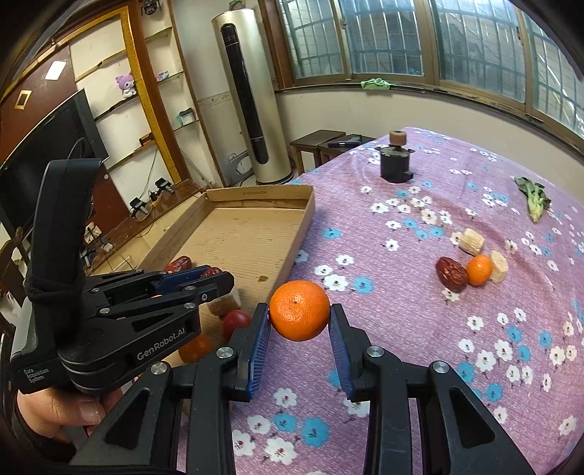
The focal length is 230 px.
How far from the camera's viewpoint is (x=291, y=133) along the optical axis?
6.342 feet

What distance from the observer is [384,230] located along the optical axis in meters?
0.29

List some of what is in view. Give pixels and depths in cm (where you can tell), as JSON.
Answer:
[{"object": "purple floral cloth", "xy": [402, 329], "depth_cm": 19.0}, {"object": "date", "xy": [452, 273], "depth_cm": 19.7}, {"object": "small orange", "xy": [479, 269], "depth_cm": 18.3}, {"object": "green leafy vegetable", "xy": [534, 199]}, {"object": "tray", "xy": [241, 234], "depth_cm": 31.8}]

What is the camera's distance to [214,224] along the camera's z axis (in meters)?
0.35

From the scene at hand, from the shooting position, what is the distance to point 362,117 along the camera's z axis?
1331mm

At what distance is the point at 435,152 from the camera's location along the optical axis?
45.9 centimetres

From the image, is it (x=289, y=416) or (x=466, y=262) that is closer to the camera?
(x=289, y=416)

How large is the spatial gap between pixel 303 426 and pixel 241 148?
2.30 m

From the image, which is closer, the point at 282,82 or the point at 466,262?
the point at 466,262

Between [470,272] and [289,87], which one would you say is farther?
[289,87]

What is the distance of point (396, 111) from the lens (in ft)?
3.67

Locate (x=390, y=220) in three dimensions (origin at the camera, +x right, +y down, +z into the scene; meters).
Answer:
(0.133, -0.045, 0.302)

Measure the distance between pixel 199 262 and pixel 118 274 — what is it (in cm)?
14.8

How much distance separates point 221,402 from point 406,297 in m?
0.21

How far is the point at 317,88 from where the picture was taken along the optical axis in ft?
4.67

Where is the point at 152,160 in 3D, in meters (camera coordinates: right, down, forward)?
(-1.266, -0.792, 1.546)

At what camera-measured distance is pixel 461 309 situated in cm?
18.6

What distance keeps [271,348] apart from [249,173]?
2.31 meters
